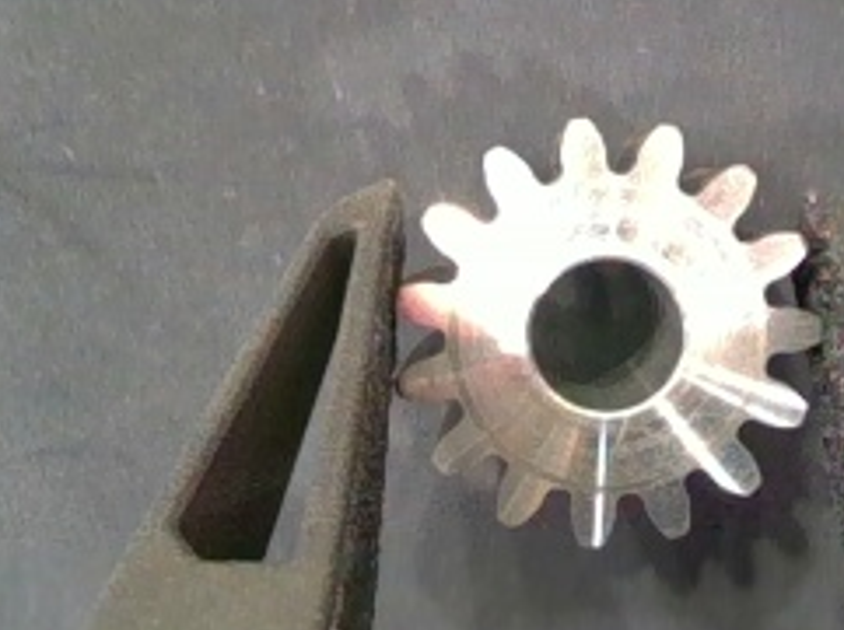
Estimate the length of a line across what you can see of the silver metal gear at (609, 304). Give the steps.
Actual span ~ 4.0 cm
Opposite edges: (609, 159), (609, 537)
Span in pixels = 537 - 159 = 378 px
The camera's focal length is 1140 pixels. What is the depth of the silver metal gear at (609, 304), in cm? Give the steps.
Distance = focal length * actual span / span in pixels = 1140 * 4.0 / 378 = 12.1 cm
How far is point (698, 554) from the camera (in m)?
0.15
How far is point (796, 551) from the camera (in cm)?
15.4
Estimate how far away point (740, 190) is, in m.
0.13
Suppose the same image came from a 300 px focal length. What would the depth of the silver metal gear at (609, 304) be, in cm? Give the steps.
Distance = focal length * actual span / span in pixels = 300 * 4.0 / 378 = 3.2 cm
